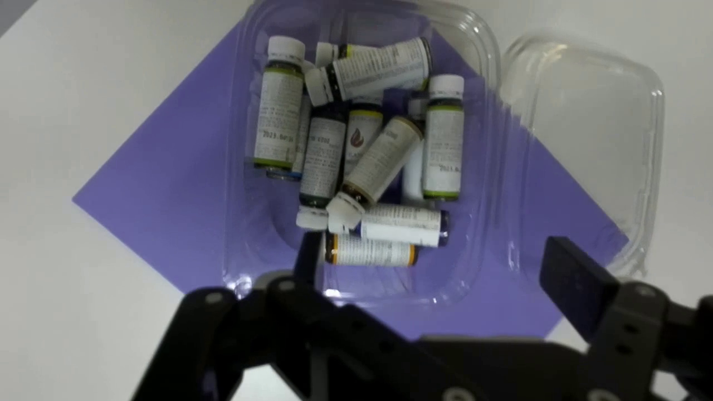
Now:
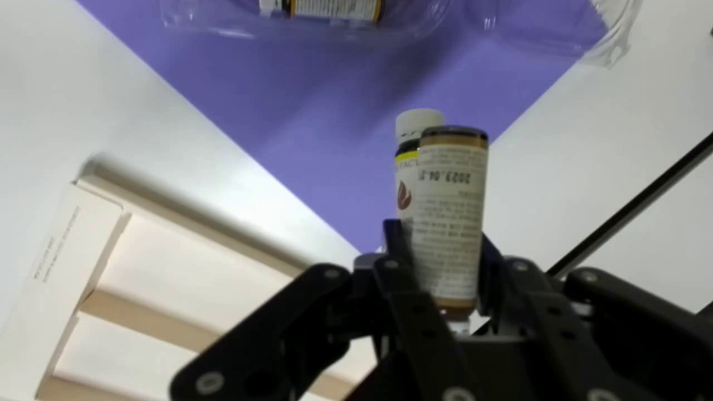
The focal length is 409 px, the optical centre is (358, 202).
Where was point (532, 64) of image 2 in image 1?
hidden
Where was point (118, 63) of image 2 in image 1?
hidden
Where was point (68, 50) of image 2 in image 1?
[136, 305]
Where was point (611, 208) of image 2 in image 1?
out of view
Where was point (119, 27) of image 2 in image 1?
[183, 281]
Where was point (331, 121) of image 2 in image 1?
hidden
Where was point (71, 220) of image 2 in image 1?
out of view
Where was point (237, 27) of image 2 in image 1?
hidden
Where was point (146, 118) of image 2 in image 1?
hidden
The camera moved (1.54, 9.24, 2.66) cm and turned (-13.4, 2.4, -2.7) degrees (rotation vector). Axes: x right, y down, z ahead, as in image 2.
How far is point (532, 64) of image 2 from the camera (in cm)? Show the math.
Match in image 1: hidden, so can't triangulate
Estimated depth ≈ 31.1 cm
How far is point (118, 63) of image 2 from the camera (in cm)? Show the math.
Match in image 1: hidden, so can't triangulate
Estimated depth ≈ 26.6 cm
